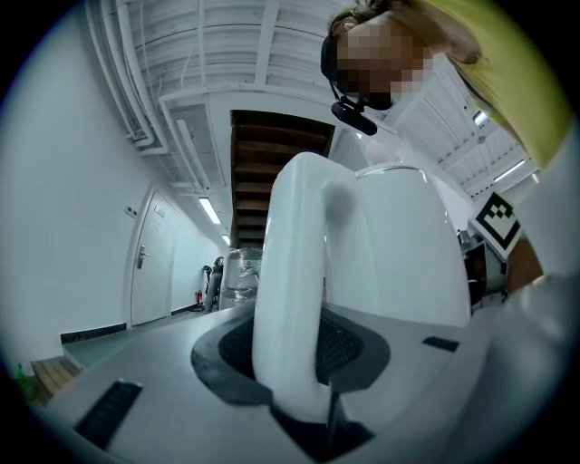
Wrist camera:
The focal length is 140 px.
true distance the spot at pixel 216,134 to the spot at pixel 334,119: 145 centimetres.
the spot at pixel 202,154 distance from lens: 180 centimetres.
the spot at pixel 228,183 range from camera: 228 centimetres.
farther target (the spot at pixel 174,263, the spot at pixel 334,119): The spot at pixel 174,263.
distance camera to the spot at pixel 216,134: 136 centimetres.
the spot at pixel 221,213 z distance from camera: 355 centimetres.
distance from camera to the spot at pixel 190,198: 270 centimetres.
